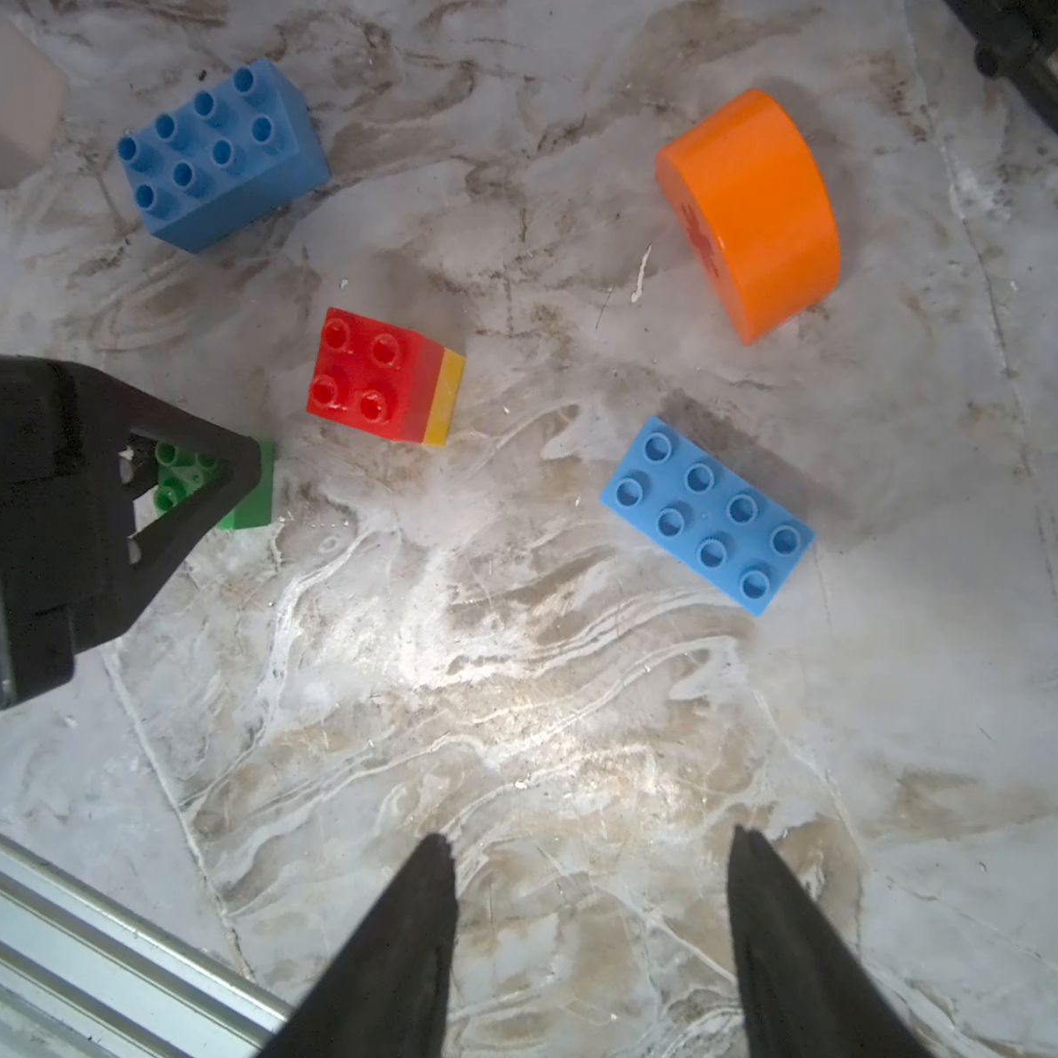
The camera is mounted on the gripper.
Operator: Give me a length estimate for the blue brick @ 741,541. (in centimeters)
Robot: approximately 6.3 cm
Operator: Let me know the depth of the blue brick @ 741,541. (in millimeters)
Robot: approximately 191 mm
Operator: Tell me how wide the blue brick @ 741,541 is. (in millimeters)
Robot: approximately 32 mm
